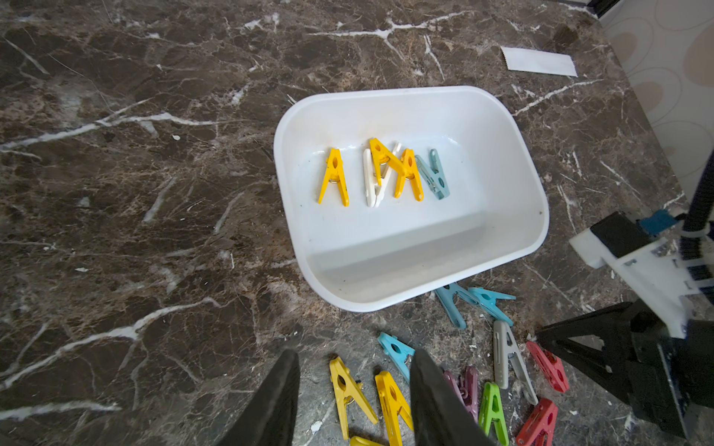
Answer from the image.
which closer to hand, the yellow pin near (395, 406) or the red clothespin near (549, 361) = yellow pin
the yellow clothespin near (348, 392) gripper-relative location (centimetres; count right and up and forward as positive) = -0.4, -11.8, +6.0
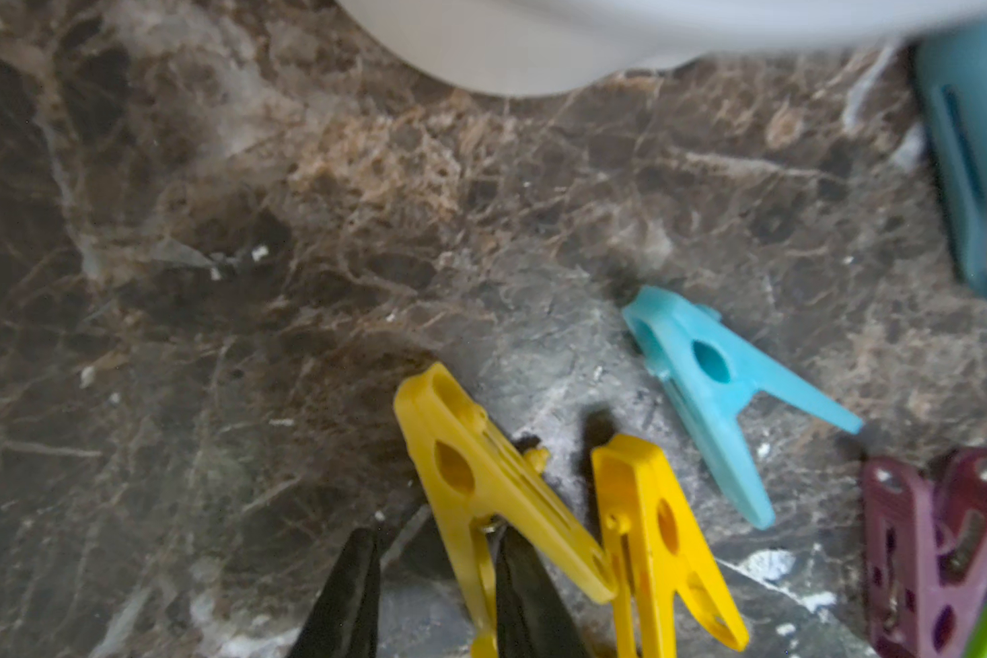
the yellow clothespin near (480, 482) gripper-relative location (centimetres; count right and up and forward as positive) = +0.8, +2.1, -0.1
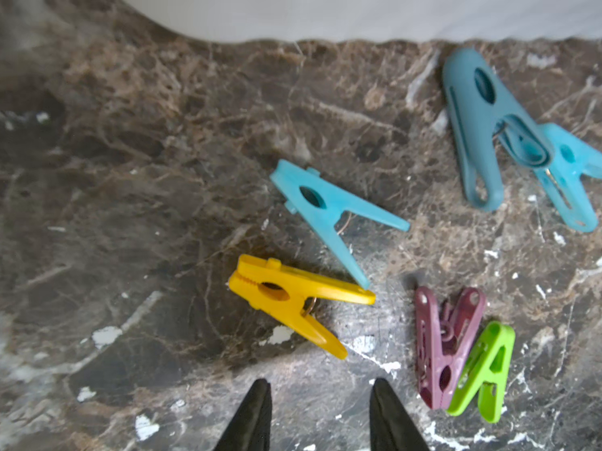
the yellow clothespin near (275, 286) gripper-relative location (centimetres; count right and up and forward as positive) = -1.6, +2.7, +2.3
